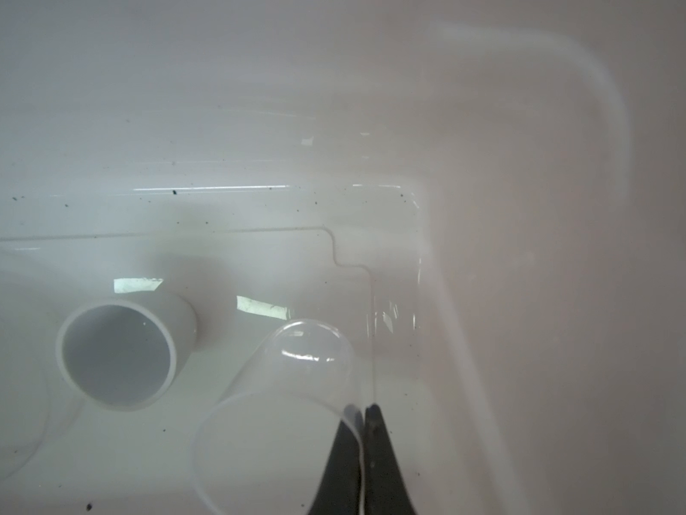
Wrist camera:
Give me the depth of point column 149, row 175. 14.6 centimetres.
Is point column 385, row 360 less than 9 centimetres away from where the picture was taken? No.
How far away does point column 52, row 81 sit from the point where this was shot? 13.9 centimetres.
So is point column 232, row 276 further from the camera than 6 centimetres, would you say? Yes.
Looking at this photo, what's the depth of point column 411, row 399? 16.7 centimetres.
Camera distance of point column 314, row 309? 15.8 centimetres.
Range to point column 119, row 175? 14.6 centimetres.
